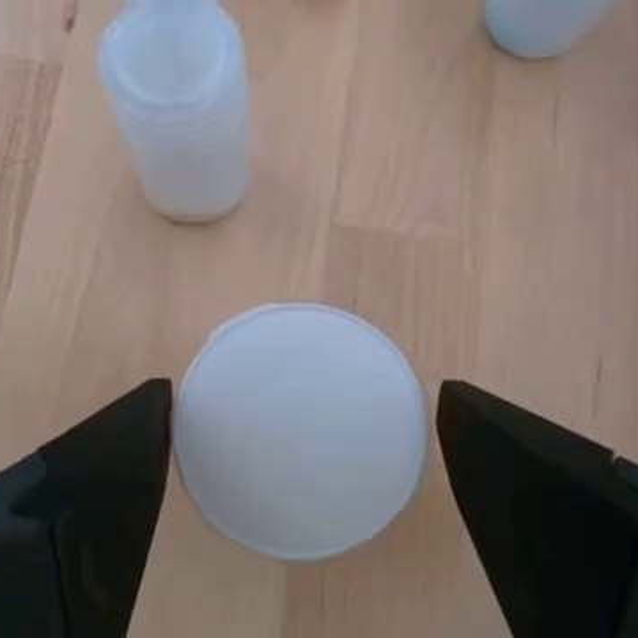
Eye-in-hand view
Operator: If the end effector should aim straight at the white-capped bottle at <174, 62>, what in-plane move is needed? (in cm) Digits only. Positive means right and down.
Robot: (-2.7, -6.4)
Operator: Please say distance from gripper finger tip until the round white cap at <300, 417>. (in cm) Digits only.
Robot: 1.1
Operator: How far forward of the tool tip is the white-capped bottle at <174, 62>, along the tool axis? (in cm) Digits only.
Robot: 3.1
